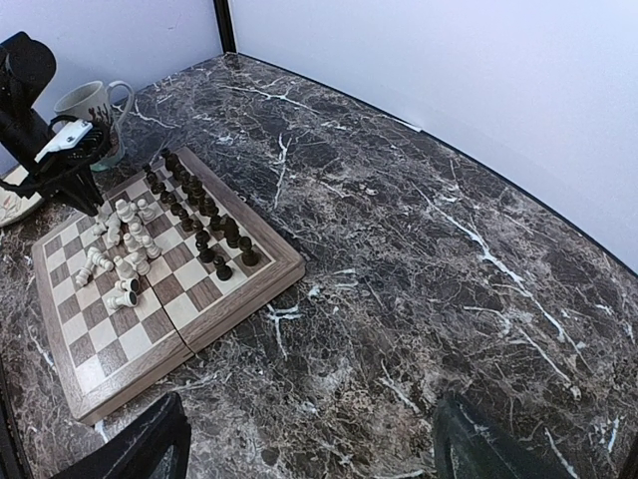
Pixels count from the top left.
Prompt: The gripper must shift which way to line up with the toppled white pawn at <127, 299>, left or right?
Response: left

Prompt: Estimate the distance from the fingertips to the board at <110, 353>. In mm, please.
Response: 283 millimetres

Prompt: If the gripper moves 400 millimetres in the direction it points, is it still short of the toppled white pawn at <127, 299>, or not? Reply YES or NO.
Response: NO

